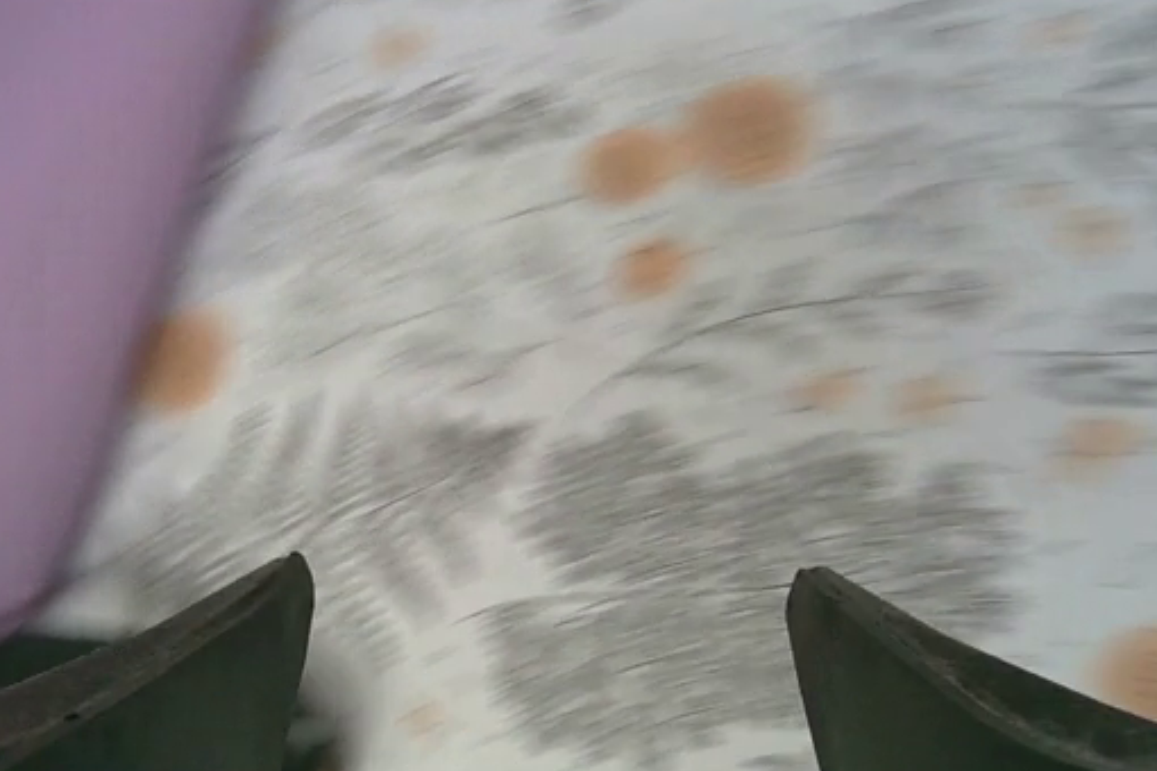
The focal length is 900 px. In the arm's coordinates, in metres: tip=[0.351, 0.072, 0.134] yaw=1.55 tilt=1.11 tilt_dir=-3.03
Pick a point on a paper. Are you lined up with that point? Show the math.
Paper: pixel (12, 273)
Spot straight below the gripper: (658, 626)
Offset right in the picture ~ -0.199 m
Offset up in the picture ~ 0.111 m
Picture right, in the arm's axes = (cos(yaw), sin(yaw)) = (cos(1.55), sin(1.55)) = (0.021, 1.000)
Picture up, in the arm's axes = (-sin(yaw), cos(yaw)) = (-1.000, 0.021)
Move = offset right * picture right + offset up * picture up = -0.199 * (0.021, 1.000) + 0.111 * (-1.000, 0.021) = (-0.115, -0.197) m
Target = tip + move = (0.351, 0.072) + (-0.115, -0.197) = (0.236, -0.125) m
Length of the move = sqrt((-0.115)**2 + (-0.197)**2) = 0.228 m
Lined up (within 0.02 m)? 0.228 >= 0.02, so no
